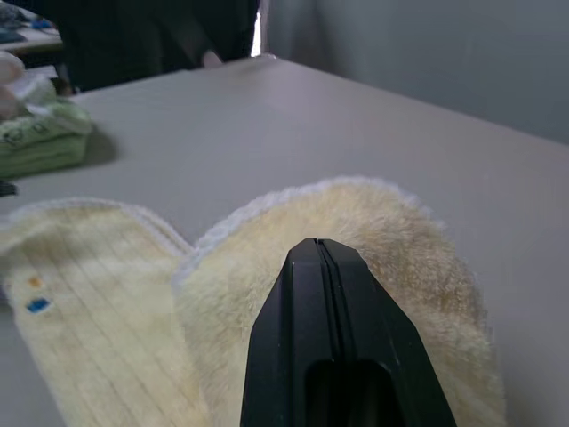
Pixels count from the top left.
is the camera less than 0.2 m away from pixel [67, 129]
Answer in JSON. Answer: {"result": false}
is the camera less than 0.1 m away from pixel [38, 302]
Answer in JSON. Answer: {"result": false}
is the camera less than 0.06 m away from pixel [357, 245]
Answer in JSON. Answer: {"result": false}
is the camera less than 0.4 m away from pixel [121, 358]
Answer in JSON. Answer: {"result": true}
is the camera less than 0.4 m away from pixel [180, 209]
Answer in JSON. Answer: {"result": true}
